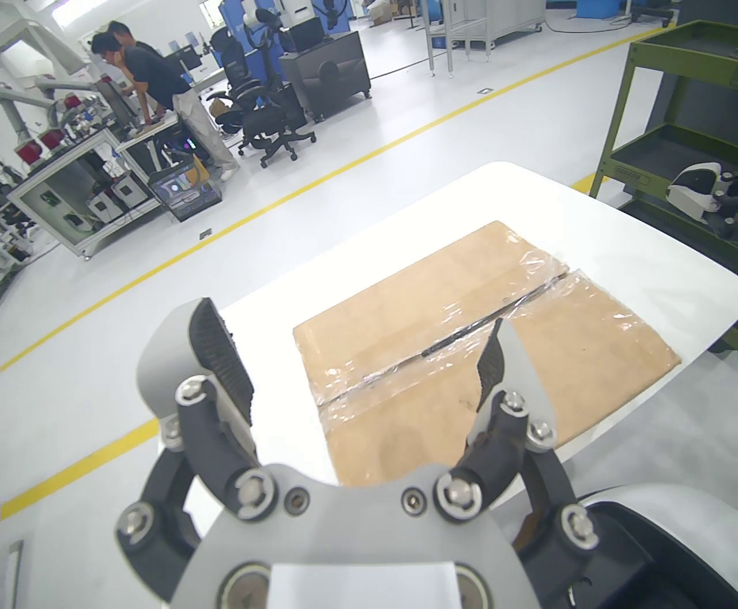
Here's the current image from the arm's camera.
Operator: Which object, point x=373, y=42 or point x=134, y=384, has more distance to the camera?
Robot: point x=373, y=42
Operator: What's nearer the camera in this picture, point x=101, y=417 or point x=566, y=417?
Robot: point x=566, y=417
Operator: From the camera's point of view, is point x=132, y=341 more than 75 centimeters away?
Robot: yes
